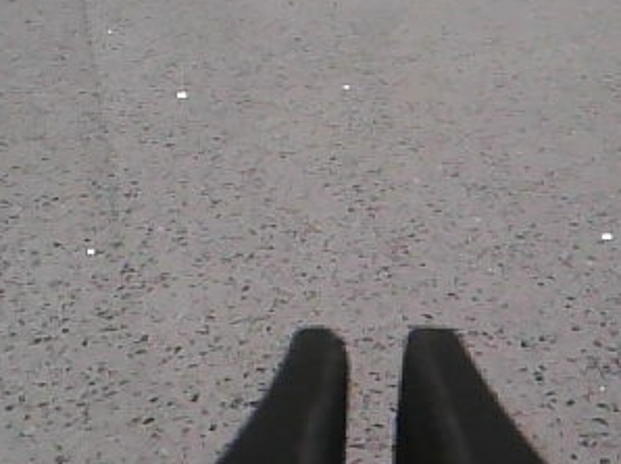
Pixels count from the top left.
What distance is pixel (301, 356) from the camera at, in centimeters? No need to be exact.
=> 11 cm.
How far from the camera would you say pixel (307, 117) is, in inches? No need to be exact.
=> 17 in.
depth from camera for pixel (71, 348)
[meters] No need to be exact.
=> 0.29 m.
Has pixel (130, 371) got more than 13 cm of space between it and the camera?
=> Yes.
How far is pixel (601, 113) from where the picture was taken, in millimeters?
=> 416 mm.
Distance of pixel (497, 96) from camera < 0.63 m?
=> Yes.
